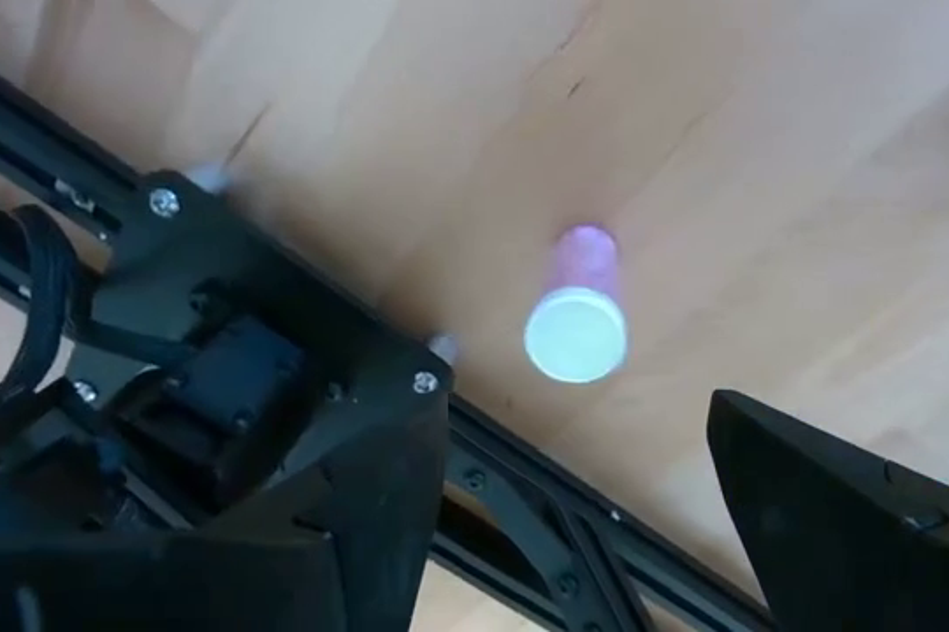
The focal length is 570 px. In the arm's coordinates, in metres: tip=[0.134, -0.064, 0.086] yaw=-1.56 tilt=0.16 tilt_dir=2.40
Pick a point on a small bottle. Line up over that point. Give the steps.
Small bottle: pixel (575, 334)
Going straight down, the gripper lands at: (581, 313)
Error right in the image ≈ -0.001 m
Error up in the image ≈ -0.007 m
Image right, in the arm's axes = (cos(yaw), sin(yaw)) = (cos(-1.56), sin(-1.56)) = (0.011, -1.000)
Image up, in the arm's axes = (-sin(yaw), cos(yaw)) = (1.000, 0.011)
Move = error right × image right + error up × image up = -0.001 × (0.011, -1.000) + (-0.007) × (1.000, 0.011) = (-0.007, 0.001) m
New position = tip + move = (0.134, -0.064) + (-0.007, 0.001) = (0.127, -0.063) m
Distance to move = √((-0.007)² + 0.001²) = 0.007 m
Lined up before moving (within 0.02 m)? 0.007 < 0.02, so yes
